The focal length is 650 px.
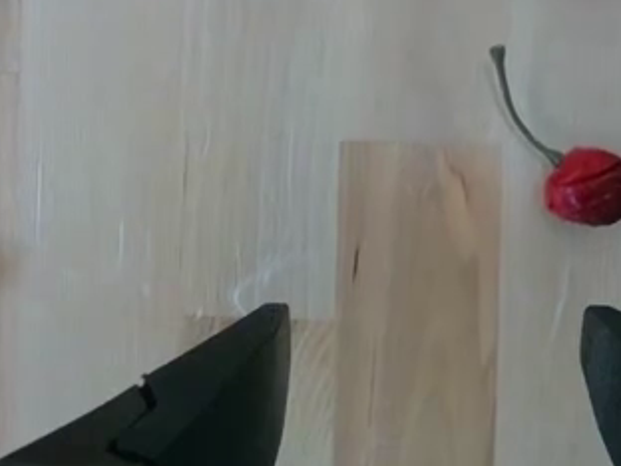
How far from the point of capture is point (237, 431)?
8.0 cm

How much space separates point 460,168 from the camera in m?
0.170

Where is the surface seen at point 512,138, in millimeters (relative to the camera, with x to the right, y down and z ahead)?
(54, -25, 168)

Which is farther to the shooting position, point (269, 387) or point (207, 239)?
point (207, 239)

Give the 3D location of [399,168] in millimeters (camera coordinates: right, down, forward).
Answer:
(24, -17, 172)

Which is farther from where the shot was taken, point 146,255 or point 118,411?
point 146,255

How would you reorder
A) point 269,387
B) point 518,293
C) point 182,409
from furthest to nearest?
point 518,293
point 269,387
point 182,409

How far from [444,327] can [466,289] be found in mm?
12

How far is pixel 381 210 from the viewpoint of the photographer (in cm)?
17.3

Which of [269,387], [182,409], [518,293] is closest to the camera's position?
[182,409]

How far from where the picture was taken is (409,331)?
173 millimetres

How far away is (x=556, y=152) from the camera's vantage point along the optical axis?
16.6cm

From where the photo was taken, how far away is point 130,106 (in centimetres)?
18.0

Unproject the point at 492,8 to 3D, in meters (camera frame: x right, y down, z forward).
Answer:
(0.049, -0.060, 0.167)

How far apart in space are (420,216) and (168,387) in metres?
0.108

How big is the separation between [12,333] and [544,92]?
159 mm

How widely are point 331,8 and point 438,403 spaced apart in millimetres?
110

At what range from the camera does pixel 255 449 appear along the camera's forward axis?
0.287ft

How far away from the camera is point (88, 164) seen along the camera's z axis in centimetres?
18.2

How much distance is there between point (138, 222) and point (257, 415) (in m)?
0.105

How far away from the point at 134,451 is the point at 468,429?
5.06 inches

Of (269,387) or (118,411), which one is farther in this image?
(269,387)

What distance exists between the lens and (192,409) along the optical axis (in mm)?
70
